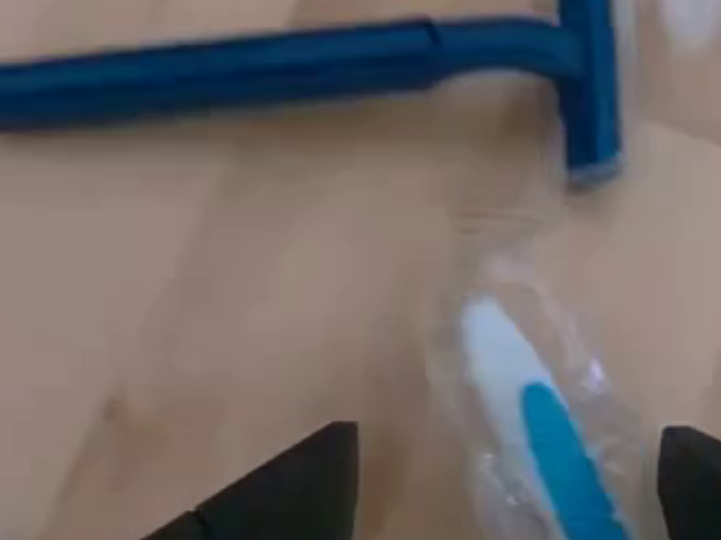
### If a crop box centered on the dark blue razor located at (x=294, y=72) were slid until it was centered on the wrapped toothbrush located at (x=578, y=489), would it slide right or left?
right

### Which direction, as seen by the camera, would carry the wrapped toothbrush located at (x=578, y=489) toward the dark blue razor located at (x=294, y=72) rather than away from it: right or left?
left

